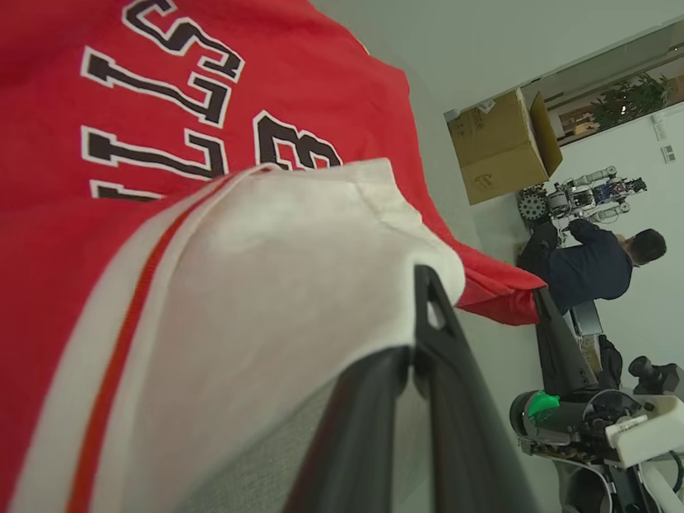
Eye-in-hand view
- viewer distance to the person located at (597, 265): 179.0 centimeters
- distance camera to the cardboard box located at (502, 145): 105.6 centimeters
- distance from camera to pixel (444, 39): 79.7 centimeters
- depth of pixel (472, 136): 110.0 centimeters
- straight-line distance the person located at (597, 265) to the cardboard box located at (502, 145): 113.2 centimeters
